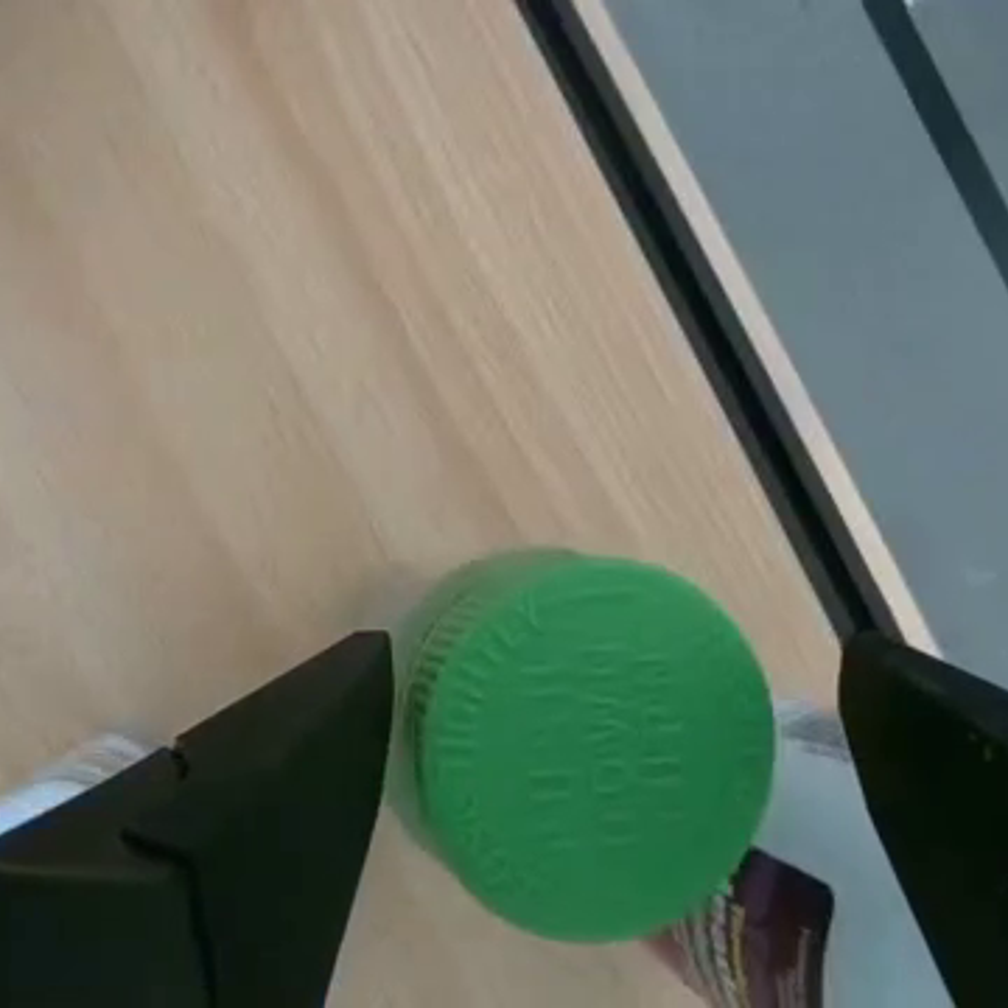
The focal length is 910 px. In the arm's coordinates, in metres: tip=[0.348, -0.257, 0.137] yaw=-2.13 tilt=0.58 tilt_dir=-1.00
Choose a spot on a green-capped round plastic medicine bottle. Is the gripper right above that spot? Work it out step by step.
Green-capped round plastic medicine bottle: at (595, 735)
Where the gripper would land: (632, 665)
Gap right in the image ≈ -0.007 m
Gap up in the image ≈ -0.007 m
Image right, in the arm's axes = (cos(yaw), sin(yaw)) = (cos(-2.13), sin(-2.13)) = (-0.531, -0.848)
Image up, in the arm's axes = (-sin(yaw), cos(yaw)) = (0.848, -0.531)
Move = gap right × image right + gap up × image up = -0.007 × (-0.531, -0.848) + (-0.007) × (0.848, -0.531) = (-0.002, 0.010) m
New position = tip + move = (0.348, -0.257) + (-0.002, 0.010) = (0.346, -0.247) m
Length of the move = √((-0.002)² + 0.010²) = 0.010 m
Lined up (within 0.02 m)? 0.010 < 0.02, so yes
